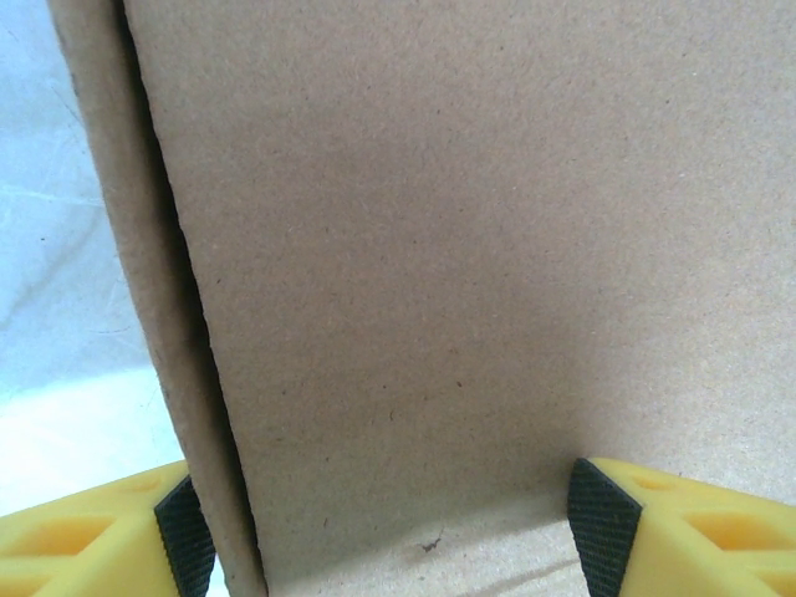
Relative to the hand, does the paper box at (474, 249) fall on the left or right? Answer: I'd say right.
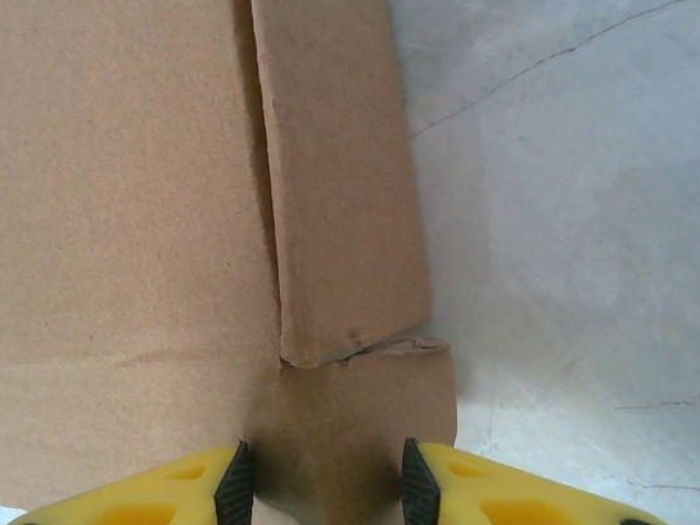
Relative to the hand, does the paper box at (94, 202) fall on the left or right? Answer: I'd say left.
